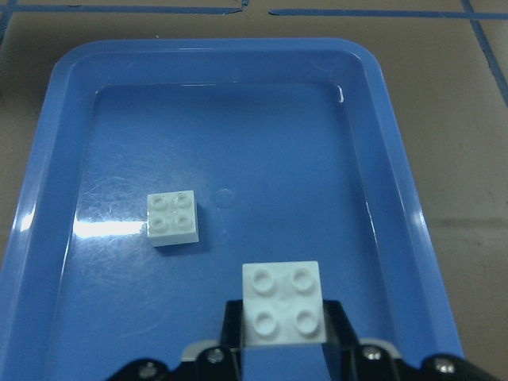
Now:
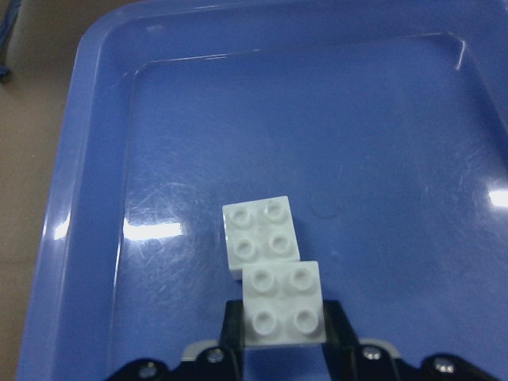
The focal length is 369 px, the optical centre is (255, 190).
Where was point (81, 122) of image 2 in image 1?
[50, 129]
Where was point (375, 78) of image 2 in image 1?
[275, 110]
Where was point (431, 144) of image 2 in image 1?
[304, 161]
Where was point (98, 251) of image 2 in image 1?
[56, 221]
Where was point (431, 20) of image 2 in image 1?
[320, 70]
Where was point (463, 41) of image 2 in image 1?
[339, 87]
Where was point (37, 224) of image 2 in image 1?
[12, 201]
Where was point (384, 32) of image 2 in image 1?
[286, 76]
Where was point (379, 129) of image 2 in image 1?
[270, 148]
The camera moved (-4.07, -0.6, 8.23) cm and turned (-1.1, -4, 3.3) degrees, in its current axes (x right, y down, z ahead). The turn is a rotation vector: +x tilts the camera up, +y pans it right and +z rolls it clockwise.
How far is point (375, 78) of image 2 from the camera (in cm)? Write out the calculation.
Match in image 1: (275, 110)
Lens distortion: small
Corrected for the turn = (275, 110) rotated by (1.1, 4, -3.3) degrees = (296, 100)
Shift in x = 296 - 375 = -79 px
Pixels from centre = 296 - 255 = 41 px
Depth = (focal length × move right - pixels from centre × move ahead) / shift = (369 × (-4.07) - 41 × 8.23) / (-79) = (-1501.83 - 337.43) / (-79) = -1839.26 / (-79) = 23.3 cm
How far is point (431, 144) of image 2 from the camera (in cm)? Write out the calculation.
Match in image 1: (304, 161)
Lens distortion: small
Corrected for the turn = (304, 161) rotated by (1.1, 4, -3.3) degrees = (329, 150)
Shift in x = 329 - 431 = -102 px
Pixels from centre = 329 - 255 = 74 px
Depth = (focal length × move right - pixels from centre × move ahead) / shift = (369 × (-4.07) - 74 × 8.23) / (-102) = (-1501.83 - 609.02) / (-102) = -2110.85 / (-102) = 20.7 cm
